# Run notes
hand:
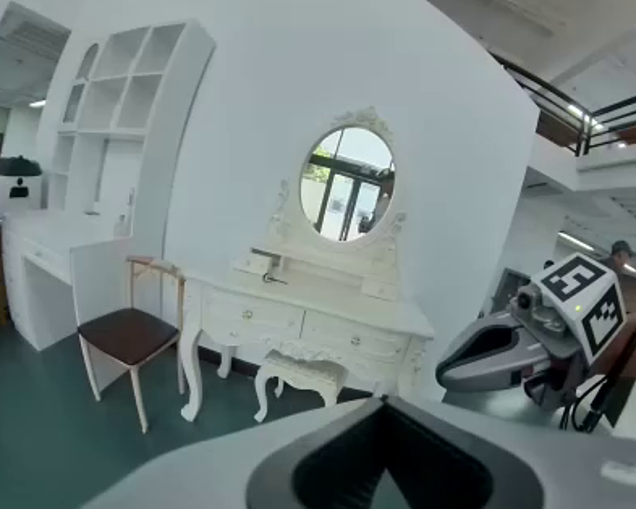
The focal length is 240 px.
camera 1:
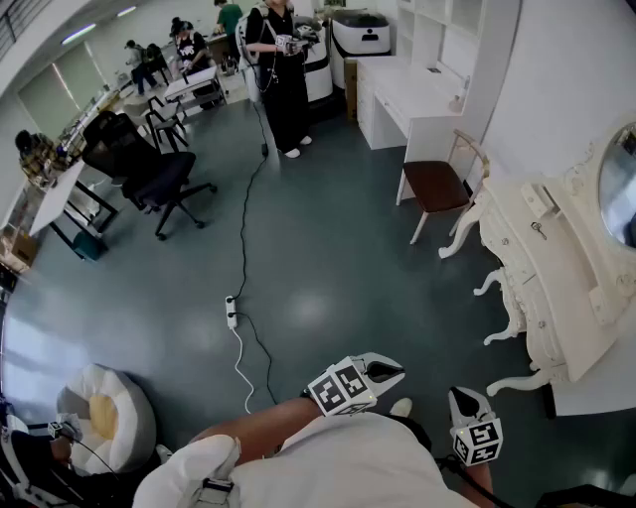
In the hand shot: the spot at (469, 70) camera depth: 110 centimeters
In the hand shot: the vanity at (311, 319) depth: 92 centimeters
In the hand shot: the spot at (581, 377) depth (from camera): 13 centimeters
